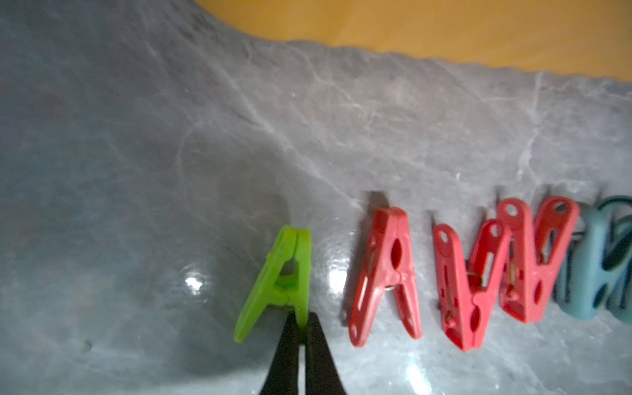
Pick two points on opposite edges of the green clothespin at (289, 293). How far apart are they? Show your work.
Real size ≈ 2.1 cm
Edge pixels: (257, 278), (308, 302)
Size in pixels = √((308 - 257)² + (302 - 278)²) = 56 px
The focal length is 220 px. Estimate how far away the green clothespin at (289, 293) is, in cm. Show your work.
Depth = focal length · real size / size in pixels = 220 · 2.1 / 56 = 8.2 cm
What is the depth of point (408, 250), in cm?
8.7
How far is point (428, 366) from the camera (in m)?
0.11
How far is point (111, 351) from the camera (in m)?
0.09
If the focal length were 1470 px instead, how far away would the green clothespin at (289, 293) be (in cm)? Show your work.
Depth = focal length · real size / size in pixels = 1470 · 2.1 / 56 = 55.1 cm
